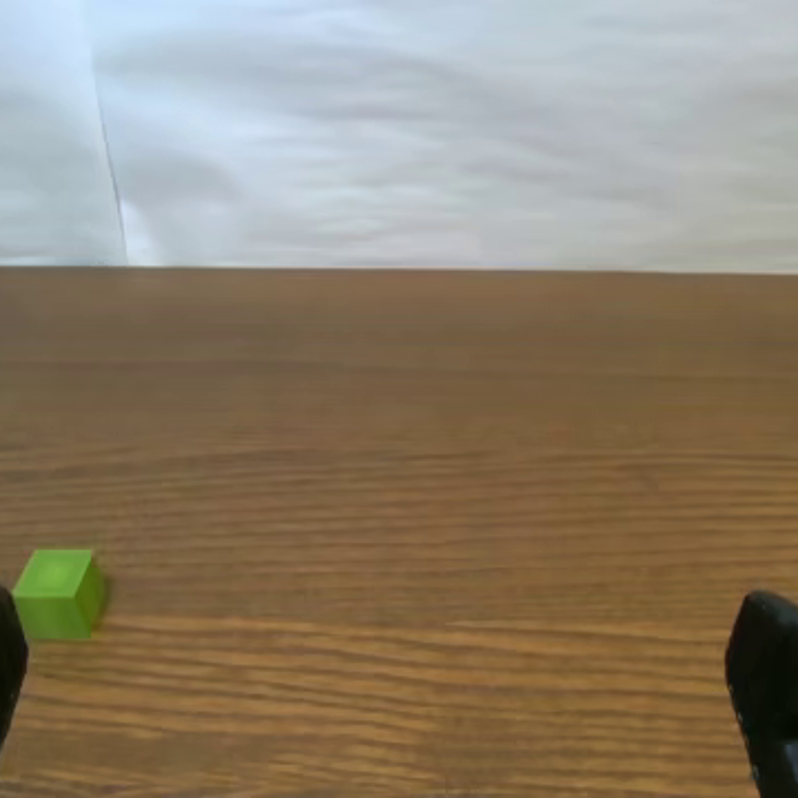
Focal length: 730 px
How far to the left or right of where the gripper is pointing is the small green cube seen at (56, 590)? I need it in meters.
Centering the tool tip on the small green cube seen at (56, 590) calls for a sideways translation of 0.129 m to the left.
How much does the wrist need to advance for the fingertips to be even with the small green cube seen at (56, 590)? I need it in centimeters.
The approach depth from the fingertips to the small green cube seen at (56, 590) is about 14.4 cm.
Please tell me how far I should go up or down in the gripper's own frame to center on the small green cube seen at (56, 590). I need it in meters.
The up/down move of the end effector in its own frame that lines it up with the small green cube seen at (56, 590) is 0.128 m down.
